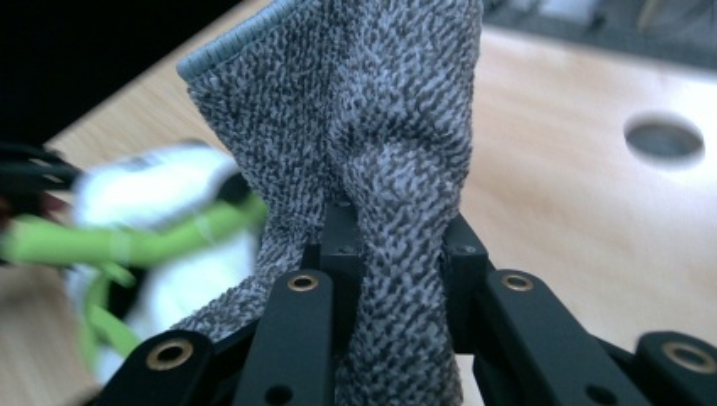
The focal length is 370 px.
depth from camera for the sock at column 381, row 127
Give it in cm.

8.5 cm

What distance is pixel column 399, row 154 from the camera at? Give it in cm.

8.3 cm

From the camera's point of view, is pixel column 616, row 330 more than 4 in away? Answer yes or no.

Yes

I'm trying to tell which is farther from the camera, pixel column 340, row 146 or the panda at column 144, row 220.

The panda at column 144, row 220

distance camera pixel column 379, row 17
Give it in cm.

8.7 cm

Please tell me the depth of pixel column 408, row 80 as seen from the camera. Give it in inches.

3.3 in

